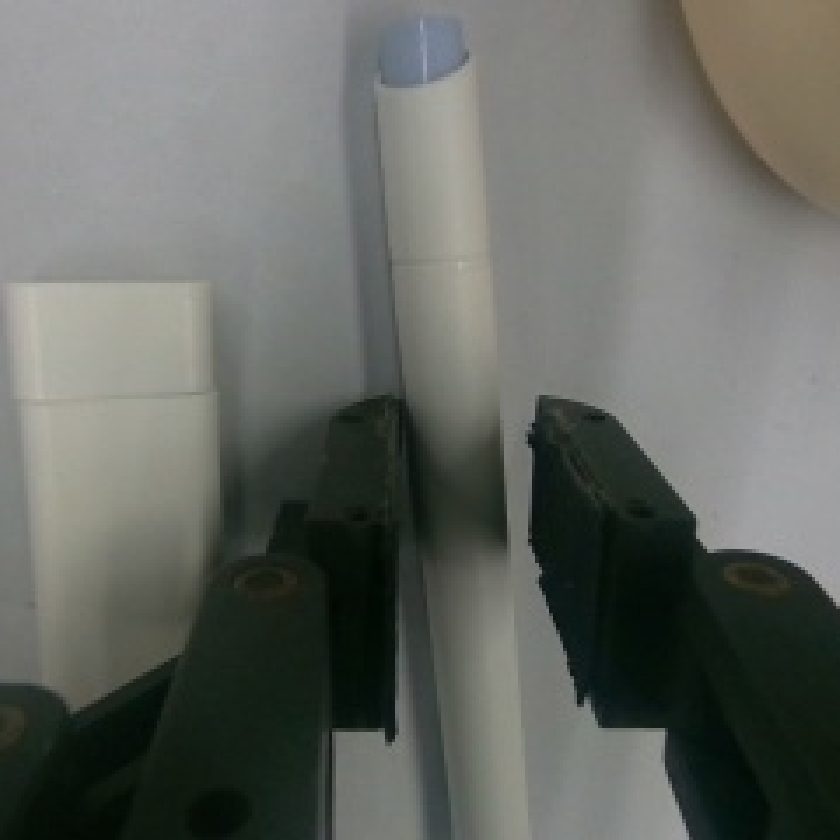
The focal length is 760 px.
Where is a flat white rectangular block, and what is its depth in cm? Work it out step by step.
Position in the image: (117, 435)
Opposite edges: (24, 495), (220, 480)
Apparent size = sqrt((220 - 24)^2 + (495 - 480)^2) = 197 px
Real size: about 1.9 cm
Depth = focal length * real size / apparent size = 760 * 1.9 / 197 = 7.3 cm
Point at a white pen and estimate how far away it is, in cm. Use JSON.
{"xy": [442, 299], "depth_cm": 9.6}
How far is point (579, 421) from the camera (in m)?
0.088
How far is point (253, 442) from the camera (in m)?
0.102
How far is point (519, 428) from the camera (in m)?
0.116
